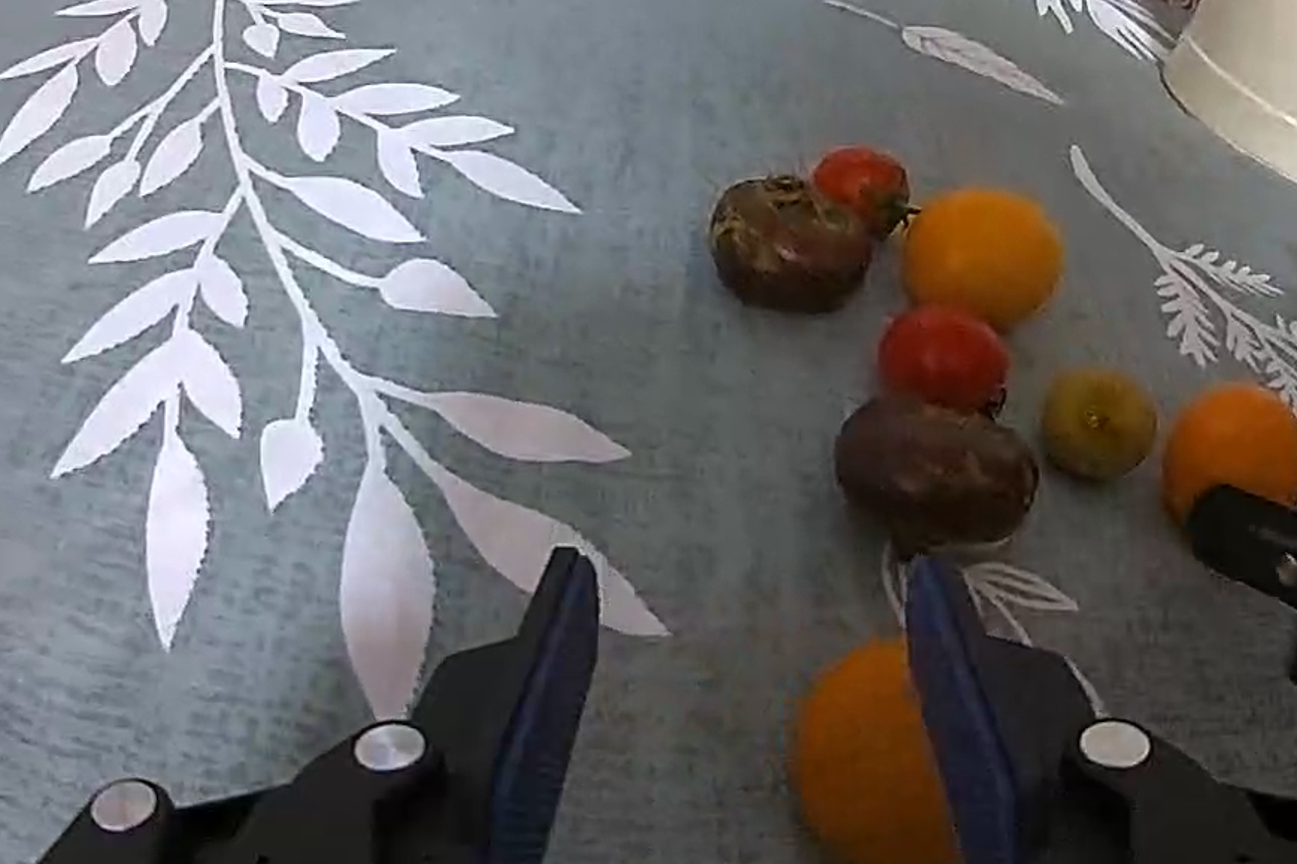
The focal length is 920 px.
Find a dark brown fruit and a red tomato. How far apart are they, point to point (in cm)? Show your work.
Dark brown fruit: pixel (935, 473), depth ≈ 16.6 cm
Red tomato: pixel (945, 357), depth ≈ 20.1 cm
Offset across the image ≈ 2.3 cm
Depth offset = 20.1 - 16.6 = 3.5 cm
Total distance = sqrt(offset across the image^2 + depth offset^2) = sqrt(2.3^2 + 3.5^2) = 4.2 cm
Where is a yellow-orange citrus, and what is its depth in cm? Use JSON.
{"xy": [982, 257], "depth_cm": 22.6}
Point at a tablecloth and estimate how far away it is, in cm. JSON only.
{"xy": [9, 712], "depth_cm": 10.7}
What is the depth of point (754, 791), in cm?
13.8
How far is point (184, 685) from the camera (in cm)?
12.4
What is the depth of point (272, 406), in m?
0.171
